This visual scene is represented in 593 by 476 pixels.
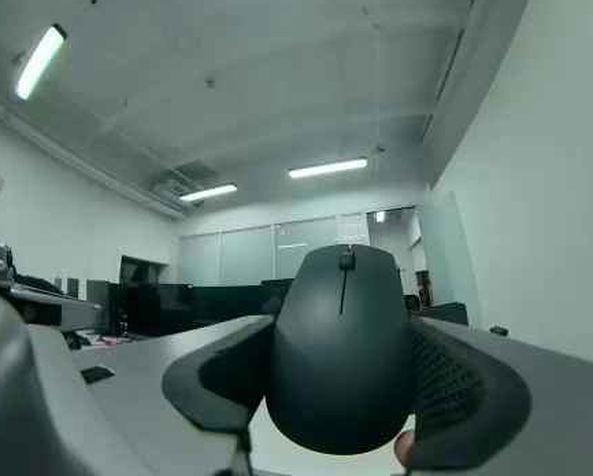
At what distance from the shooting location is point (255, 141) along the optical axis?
366.1 centimetres

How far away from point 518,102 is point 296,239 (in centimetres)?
391.5

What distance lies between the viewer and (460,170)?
6.746 ft

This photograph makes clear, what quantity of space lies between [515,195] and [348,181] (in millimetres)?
3149

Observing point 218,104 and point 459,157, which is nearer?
point 459,157

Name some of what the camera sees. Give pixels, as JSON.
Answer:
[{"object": "black mouse", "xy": [338, 350]}]

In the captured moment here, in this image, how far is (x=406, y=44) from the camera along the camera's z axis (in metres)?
1.827

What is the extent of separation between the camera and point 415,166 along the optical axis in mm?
3672

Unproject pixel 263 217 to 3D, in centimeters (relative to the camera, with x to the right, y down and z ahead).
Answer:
(-71.9, -43.8, 453.3)

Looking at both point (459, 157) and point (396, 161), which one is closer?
point (459, 157)

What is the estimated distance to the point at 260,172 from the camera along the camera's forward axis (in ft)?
15.660

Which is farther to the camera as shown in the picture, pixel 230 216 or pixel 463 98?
pixel 230 216

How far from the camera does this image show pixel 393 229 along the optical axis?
3855mm

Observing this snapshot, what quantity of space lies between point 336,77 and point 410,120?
71.32 inches

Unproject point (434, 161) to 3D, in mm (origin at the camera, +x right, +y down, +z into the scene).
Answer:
(2702, -1497, 3317)

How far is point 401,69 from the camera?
221.8 cm

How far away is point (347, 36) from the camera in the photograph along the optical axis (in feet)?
6.110

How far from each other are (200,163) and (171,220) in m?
1.861
